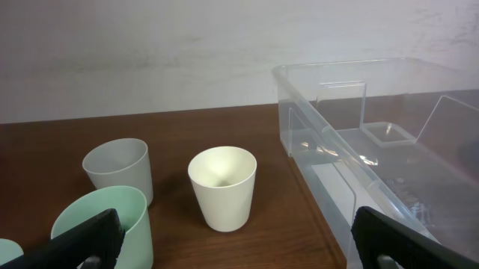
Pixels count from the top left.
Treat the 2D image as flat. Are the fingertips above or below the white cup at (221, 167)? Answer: below
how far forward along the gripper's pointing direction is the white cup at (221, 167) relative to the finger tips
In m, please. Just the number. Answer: 0.193
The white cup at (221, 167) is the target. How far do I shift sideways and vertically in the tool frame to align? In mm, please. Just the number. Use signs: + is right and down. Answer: (-23, 104)
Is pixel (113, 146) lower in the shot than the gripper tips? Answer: no
